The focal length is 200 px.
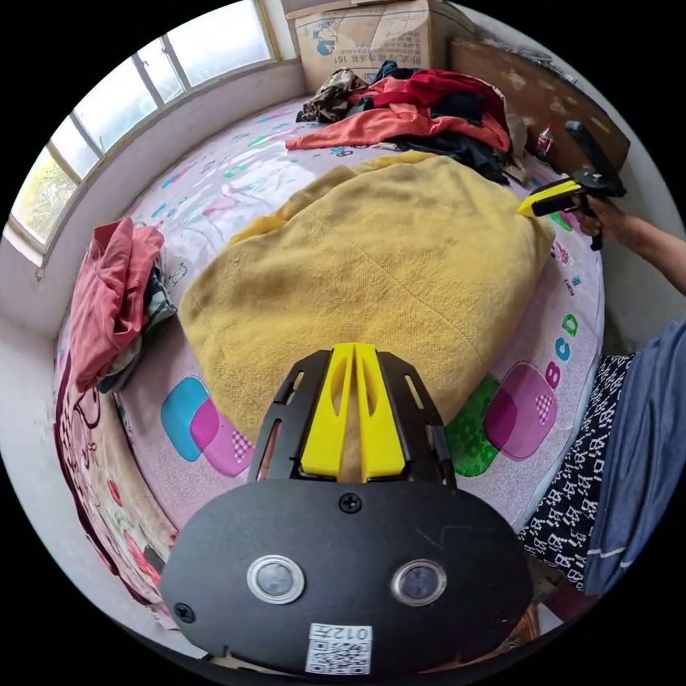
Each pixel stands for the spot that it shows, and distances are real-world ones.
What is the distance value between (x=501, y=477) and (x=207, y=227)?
2.463ft

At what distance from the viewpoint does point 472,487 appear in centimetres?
18.8

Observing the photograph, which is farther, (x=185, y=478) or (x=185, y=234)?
(x=185, y=234)

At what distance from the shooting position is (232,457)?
235 mm

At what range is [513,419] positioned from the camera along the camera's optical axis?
20.6cm

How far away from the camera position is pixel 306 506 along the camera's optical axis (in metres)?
0.045

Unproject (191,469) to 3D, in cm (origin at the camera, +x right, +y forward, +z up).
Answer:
(-25.1, 23.7, -20.5)

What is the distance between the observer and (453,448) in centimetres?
21.0

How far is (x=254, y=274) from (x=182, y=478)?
0.356m

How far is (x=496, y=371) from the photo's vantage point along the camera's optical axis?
0.229 metres

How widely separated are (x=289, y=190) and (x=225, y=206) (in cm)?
18.2

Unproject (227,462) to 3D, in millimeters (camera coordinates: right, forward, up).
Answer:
(-166, 232, -169)

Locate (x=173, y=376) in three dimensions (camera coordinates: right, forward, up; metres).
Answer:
(-0.303, 0.284, -0.058)

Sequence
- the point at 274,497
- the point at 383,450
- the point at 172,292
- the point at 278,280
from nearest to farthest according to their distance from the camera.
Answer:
the point at 274,497 < the point at 383,450 < the point at 278,280 < the point at 172,292

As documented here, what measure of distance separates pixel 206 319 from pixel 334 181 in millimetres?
251

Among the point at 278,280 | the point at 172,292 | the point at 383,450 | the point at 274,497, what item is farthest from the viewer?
the point at 172,292

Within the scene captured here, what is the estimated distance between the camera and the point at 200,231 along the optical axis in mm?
390

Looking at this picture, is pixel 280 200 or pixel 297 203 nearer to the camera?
pixel 297 203

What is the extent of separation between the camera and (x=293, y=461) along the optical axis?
2.43 inches

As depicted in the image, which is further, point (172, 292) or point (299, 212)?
point (172, 292)

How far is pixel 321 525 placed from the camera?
0.131 ft

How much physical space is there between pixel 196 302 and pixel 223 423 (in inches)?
6.84

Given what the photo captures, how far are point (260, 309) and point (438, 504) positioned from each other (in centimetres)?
20.9
